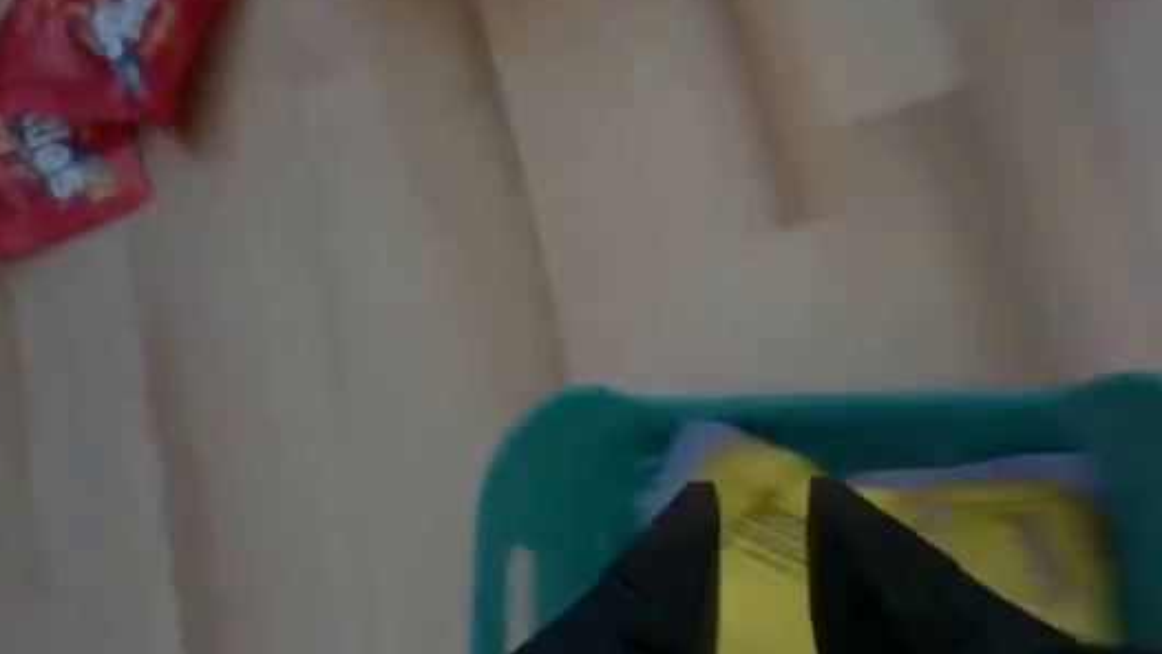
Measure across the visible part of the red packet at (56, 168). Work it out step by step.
Actual size ≈ 4.1 cm
Endpoints: (56, 118), (56, 241)
Size in the image = 241 - 118 = 123 px
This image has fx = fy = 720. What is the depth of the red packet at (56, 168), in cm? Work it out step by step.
Distance = focal length · actual size / size in the image = 720 · 4.1 / 123 = 24.0 cm
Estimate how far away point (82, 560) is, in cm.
22.8
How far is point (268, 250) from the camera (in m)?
0.233
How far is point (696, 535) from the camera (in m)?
0.084
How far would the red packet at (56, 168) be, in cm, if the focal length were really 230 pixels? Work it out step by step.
Distance = focal length · actual size / size in the image = 230 · 4.1 / 123 = 7.7 cm
